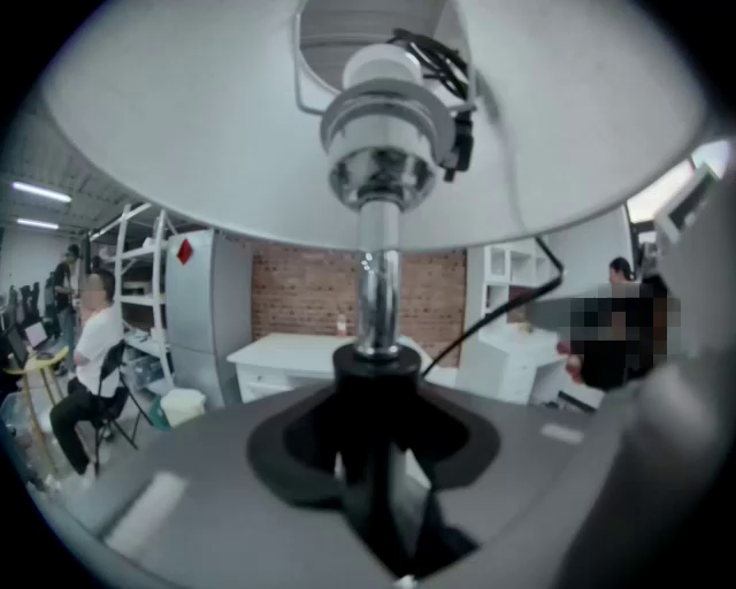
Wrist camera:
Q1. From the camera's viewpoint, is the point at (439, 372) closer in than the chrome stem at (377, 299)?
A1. no

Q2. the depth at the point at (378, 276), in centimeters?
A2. 6.9 cm

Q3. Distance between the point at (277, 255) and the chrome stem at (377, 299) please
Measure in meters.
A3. 1.663 m

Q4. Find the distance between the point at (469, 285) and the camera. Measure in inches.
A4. 57.9 in

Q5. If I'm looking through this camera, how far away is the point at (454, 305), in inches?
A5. 62.3 in

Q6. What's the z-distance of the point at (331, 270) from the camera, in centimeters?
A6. 149.8 cm

